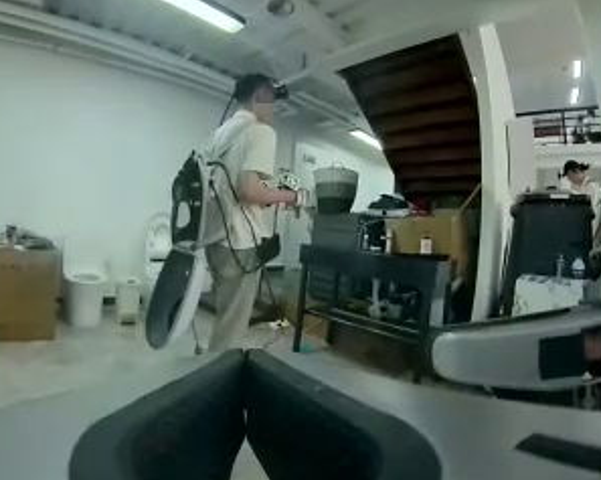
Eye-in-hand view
The point at <351, 179> closer than 8.9 m to the lens? Answer in JSON.
Answer: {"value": true}
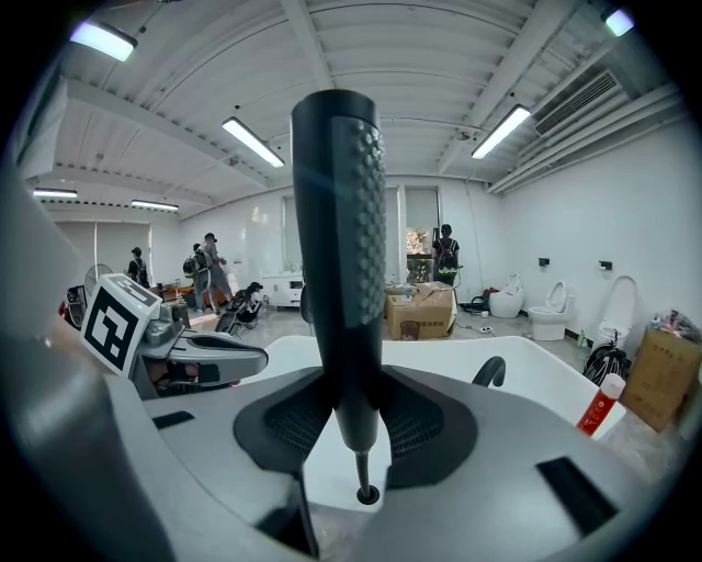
The point at <400, 229> closer than 2 m to the lens? Answer in JSON.
Answer: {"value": false}
